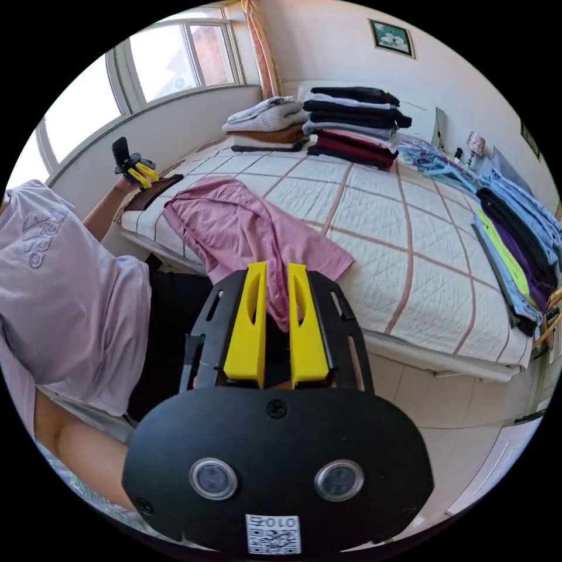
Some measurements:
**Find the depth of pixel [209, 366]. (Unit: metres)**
The z-distance from the camera to pixel [209, 366] is 0.061 metres.

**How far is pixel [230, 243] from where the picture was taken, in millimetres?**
Pixel [230, 243] sits 355 millimetres from the camera.

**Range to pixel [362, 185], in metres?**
The z-distance from the camera to pixel [362, 185] is 0.399 metres.

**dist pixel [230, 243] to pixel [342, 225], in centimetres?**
Between pixel [230, 243] and pixel [342, 225], the distance is 24.9 centimetres.

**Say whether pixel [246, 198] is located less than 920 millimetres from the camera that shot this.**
yes

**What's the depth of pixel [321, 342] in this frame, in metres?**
The range from the camera to pixel [321, 342] is 0.072 metres.

